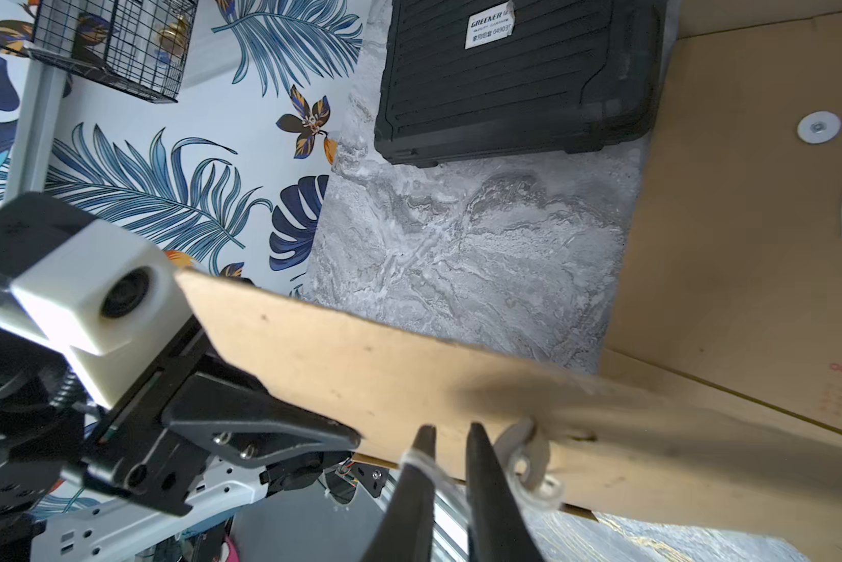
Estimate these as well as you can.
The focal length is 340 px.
Would the white disc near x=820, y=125 survive a crop that discards everything to the right of the gripper?

No

Would the test x < width / 2 evaluate to true for the white disc?

No

